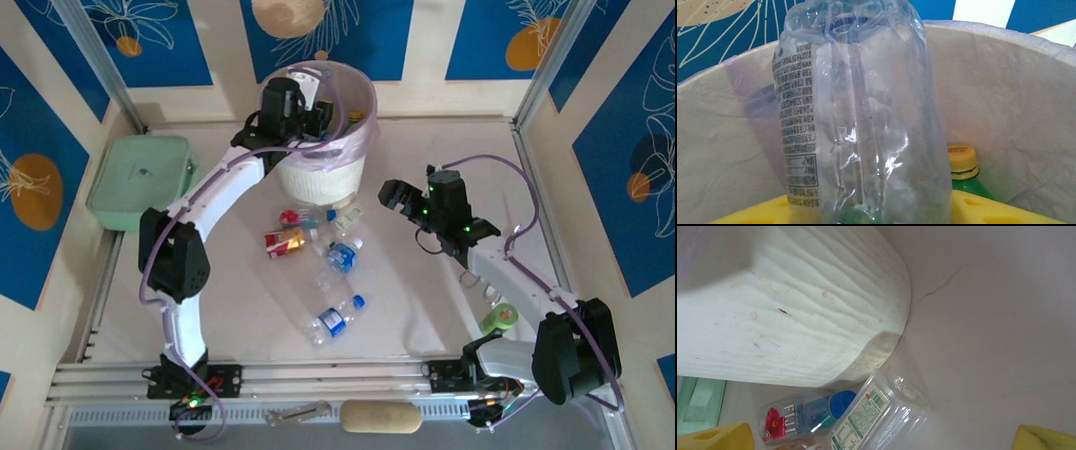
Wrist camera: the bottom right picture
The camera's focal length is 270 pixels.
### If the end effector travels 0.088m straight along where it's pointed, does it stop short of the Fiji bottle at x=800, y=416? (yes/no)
Yes

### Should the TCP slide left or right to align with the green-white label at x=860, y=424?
left

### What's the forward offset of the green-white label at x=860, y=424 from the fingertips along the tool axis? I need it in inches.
Estimated 4.4in.

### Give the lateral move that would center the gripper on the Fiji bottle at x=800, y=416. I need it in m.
Probably 0.095m to the left.

